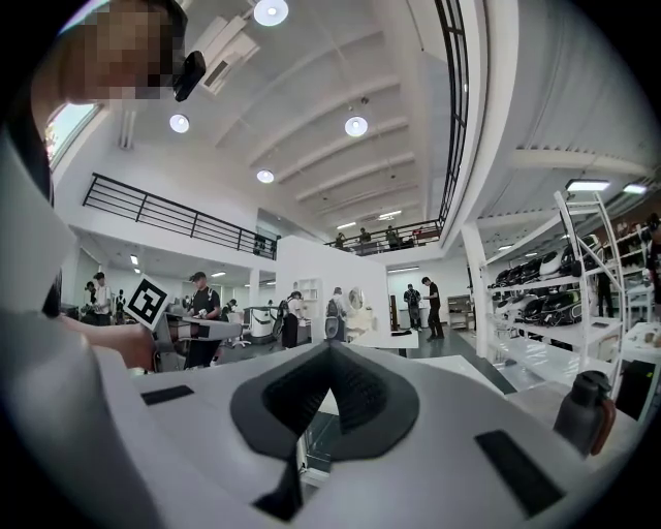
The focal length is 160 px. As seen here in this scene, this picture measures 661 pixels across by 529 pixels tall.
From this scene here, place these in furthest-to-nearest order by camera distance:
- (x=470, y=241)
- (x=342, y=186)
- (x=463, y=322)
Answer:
(x=342, y=186) → (x=463, y=322) → (x=470, y=241)

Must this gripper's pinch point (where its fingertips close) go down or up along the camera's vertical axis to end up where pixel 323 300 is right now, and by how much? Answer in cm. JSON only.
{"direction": "down", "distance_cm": 88.2}

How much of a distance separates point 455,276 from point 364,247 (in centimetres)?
332.5

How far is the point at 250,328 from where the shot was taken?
3.838m

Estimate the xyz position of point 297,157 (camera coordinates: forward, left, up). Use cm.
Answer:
(460.5, 113.1, 367.8)

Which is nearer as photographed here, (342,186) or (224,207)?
(224,207)

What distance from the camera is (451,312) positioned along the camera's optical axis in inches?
165.21

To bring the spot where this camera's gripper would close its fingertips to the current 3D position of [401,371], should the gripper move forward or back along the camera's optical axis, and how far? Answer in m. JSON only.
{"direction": "back", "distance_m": 0.042}

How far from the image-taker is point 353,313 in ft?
12.464

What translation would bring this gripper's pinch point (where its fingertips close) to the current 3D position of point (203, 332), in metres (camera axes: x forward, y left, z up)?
(0.083, 0.188, -0.048)

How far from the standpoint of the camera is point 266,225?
5.970 meters

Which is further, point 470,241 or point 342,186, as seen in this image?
point 342,186

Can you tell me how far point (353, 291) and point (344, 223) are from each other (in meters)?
4.136

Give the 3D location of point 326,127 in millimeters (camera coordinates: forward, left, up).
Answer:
(3625, 131, 3990)

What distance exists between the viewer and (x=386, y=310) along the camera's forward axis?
357.9 centimetres

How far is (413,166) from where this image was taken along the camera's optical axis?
4575 millimetres

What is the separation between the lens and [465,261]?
4.245m

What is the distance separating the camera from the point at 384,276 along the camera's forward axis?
3787mm

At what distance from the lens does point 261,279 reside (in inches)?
221.34

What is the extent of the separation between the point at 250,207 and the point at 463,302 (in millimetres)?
7849

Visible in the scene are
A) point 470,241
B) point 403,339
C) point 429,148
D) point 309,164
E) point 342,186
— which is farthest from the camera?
point 342,186

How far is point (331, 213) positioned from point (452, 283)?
5793 millimetres

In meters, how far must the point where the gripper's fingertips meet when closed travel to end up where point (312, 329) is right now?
4.274

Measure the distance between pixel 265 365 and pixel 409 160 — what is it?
6.118 metres

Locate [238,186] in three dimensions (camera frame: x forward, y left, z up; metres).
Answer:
(4.546, 3.192, 2.732)

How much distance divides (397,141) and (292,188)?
4317 mm

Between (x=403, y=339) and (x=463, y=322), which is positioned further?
(x=463, y=322)
